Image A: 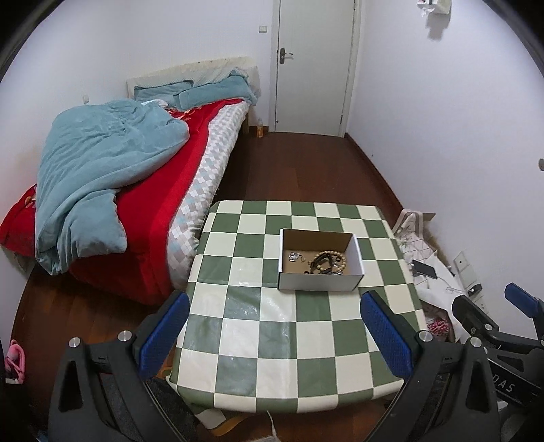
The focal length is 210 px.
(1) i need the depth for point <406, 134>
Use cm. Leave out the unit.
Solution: 113
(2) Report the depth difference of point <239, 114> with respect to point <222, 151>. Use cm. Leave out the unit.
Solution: 45
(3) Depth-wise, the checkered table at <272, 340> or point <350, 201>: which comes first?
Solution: checkered table at <272, 340>
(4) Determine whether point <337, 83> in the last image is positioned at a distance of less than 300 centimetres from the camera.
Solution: yes
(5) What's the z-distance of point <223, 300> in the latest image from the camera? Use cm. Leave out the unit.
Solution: 42
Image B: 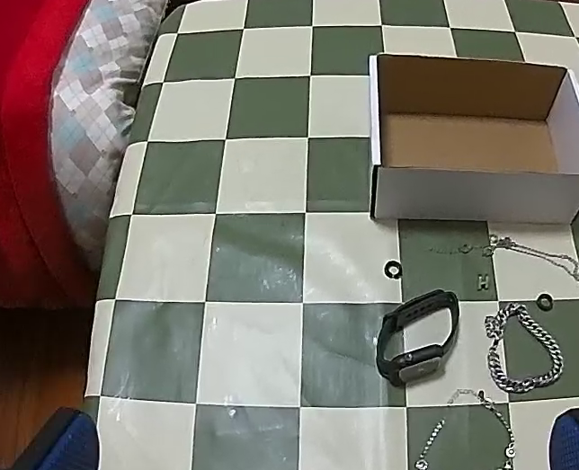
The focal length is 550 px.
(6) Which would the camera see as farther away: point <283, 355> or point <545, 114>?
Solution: point <545, 114>
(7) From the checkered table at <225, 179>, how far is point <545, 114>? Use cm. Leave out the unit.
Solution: 30
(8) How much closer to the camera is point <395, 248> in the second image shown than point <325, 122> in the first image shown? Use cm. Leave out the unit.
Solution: 174
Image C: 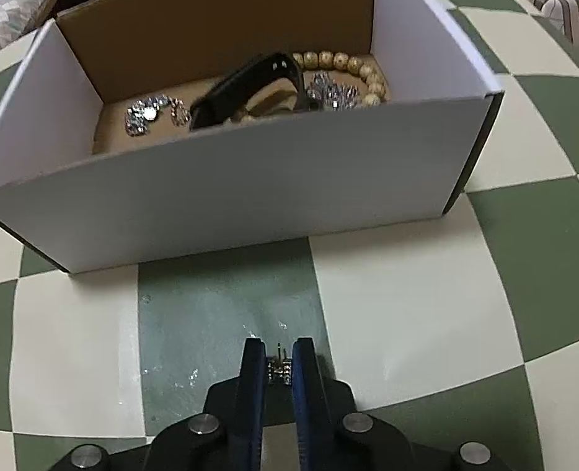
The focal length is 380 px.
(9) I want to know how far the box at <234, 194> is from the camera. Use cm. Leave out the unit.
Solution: 12
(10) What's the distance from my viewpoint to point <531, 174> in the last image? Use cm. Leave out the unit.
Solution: 16
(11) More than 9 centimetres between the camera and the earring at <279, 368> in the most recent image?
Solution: yes
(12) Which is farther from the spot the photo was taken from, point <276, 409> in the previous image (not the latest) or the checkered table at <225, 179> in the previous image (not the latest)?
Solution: checkered table at <225, 179> in the previous image (not the latest)
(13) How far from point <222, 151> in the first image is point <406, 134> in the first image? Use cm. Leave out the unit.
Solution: 123
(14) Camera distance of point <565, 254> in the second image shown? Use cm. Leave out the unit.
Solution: 41
